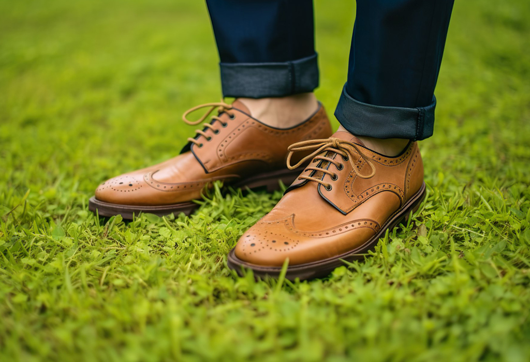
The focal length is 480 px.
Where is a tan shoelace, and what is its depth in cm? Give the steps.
Location: (332, 148)
Edges: (287, 155), (373, 164)
Size in pixels = sqrt((373 - 287)^2 + (164 - 155)^2) = 86 px
Actual size ≈ 9.1 cm
Distance from the camera = focal length * actual size / size in pixels = 480 * 9.1 / 86 = 50.8 cm
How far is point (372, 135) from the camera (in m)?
0.491
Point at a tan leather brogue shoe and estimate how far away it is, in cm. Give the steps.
Location: (210, 162)
Edges: (91, 208), (326, 119)
Size in pixels = sqrt((326 - 91)^2 + (208 - 119)^2) = 251 px
Actual size ≈ 31.1 cm
Distance from the camera = focal length * actual size / size in pixels = 480 * 31.1 / 251 = 59.5 cm
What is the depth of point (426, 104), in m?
0.496
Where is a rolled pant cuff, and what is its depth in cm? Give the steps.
Location: (384, 119)
Edges: (335, 112), (433, 125)
Size in pixels = sqrt((433 - 335)^2 + (125 - 112)^2) = 99 px
Actual size ≈ 10.2 cm
Distance from the camera = focal length * actual size / size in pixels = 480 * 10.2 / 99 = 49.5 cm
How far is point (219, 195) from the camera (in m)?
0.590
